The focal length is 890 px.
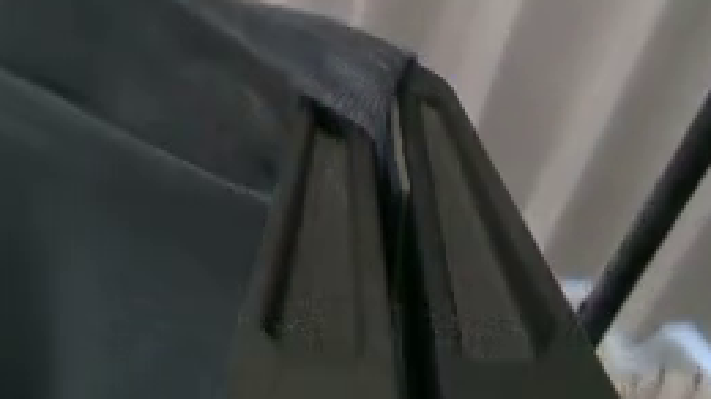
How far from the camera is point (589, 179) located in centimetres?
137.6

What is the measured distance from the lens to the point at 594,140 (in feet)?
4.39

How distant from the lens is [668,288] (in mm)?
1391

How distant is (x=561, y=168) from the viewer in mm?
1427

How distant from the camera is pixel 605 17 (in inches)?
50.71

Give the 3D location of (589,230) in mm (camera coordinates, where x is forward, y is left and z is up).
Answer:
(1439, -367, -46)

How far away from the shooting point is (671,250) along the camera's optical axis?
53.15 inches

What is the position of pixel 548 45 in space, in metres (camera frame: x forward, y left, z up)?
(1.348, -0.291, 0.237)

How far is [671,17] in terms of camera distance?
120.4 centimetres

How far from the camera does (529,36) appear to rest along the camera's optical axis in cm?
134.5

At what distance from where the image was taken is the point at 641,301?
1.42 meters
